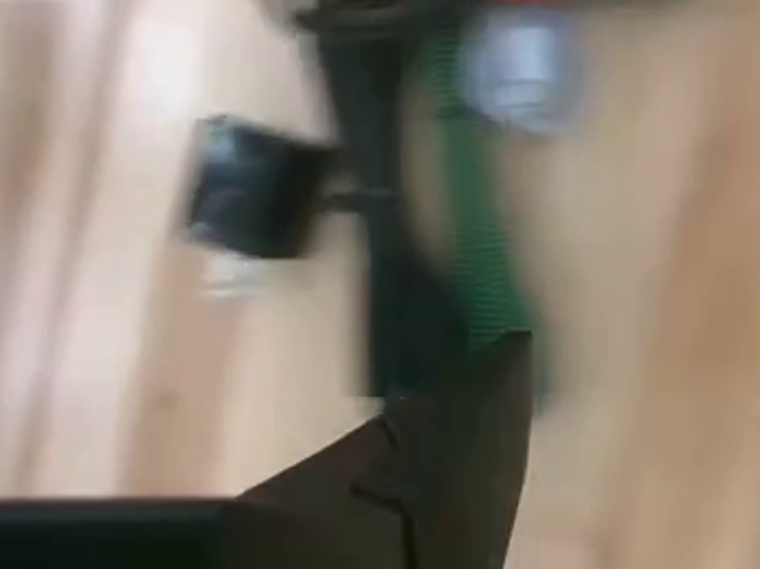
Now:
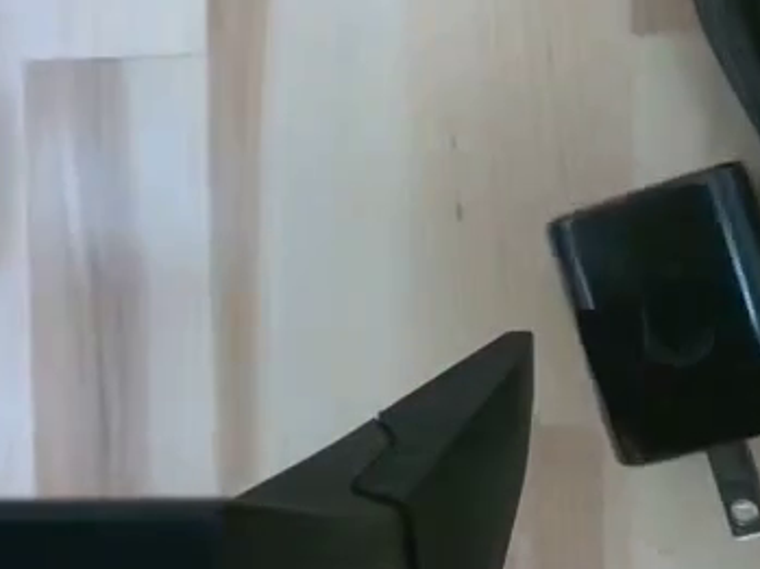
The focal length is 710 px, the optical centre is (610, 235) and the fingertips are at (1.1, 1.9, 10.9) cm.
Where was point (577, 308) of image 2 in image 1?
[212, 159]
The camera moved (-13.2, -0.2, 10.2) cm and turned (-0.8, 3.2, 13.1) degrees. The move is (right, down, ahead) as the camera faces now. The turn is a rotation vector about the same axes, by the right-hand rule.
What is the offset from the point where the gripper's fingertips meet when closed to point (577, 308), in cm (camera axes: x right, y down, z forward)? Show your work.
Same point in image 1: (212, 159)
Lens distortion: small
With the camera's turn undone = (212, 159) rotated by (0.8, -3.2, -13.1) degrees = (150, 246)
Shift in x = 150 − 577 = -427 px
Pixels from centre = 150 − 610 = -460 px
Depth = (focal length × move right − pixels from centre × move ahead) / shift = (710 × (-13.2) − (-460) × 10.2) / (-427) = (-9372 − (-4692)) / (-427) = -4680 / (-427) = 11.0 cm
Right of the camera = (x − centre x) × depth / focal length = (577 − 610) × 11.0 / 710 = -0.5 cm
Down from the camera = (y − centre y) × depth / focal length = (308 − 235) × 11.0 / 710 = 1.1 cm
From the fingertips = (right, down, depth) − fingertips = (-0.5, 1.1, 11.0) − (1.1, 1.9, 10.9) = (-1.6, -0.8, 0.1) cm
Between the fingers? yes
